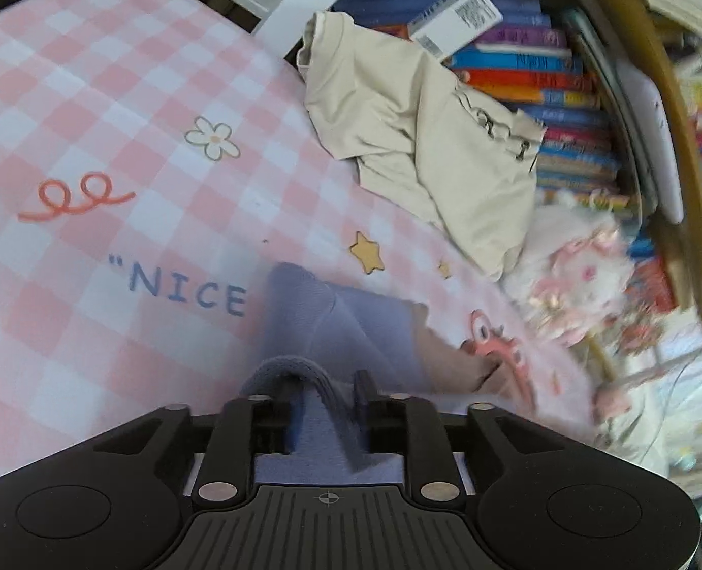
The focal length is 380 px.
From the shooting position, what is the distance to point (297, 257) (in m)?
0.236

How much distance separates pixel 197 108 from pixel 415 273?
217 mm

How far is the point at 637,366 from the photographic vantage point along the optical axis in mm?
679

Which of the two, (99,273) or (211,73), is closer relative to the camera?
(99,273)

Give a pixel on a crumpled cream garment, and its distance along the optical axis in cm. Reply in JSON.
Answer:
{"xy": [421, 142], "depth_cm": 33.3}

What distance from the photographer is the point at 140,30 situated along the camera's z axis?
0.683ft

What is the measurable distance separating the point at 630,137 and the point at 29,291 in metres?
0.557

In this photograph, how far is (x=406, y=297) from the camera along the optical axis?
11.79 inches

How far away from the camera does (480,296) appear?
401mm

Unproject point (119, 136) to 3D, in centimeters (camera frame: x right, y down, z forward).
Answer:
(-13.0, -8.6, 17.4)

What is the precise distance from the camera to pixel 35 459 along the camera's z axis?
0.320 ft

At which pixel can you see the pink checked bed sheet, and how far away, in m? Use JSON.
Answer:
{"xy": [75, 117], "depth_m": 0.157}

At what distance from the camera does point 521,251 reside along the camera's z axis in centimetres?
42.3

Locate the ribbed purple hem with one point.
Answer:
[289,371]

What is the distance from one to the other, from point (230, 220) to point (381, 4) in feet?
0.998

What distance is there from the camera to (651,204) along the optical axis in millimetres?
387

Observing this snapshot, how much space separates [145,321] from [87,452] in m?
0.104

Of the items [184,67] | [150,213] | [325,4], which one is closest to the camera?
[150,213]

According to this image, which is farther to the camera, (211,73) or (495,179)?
(495,179)

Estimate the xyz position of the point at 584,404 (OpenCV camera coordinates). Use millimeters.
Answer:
(441, 220, 589)
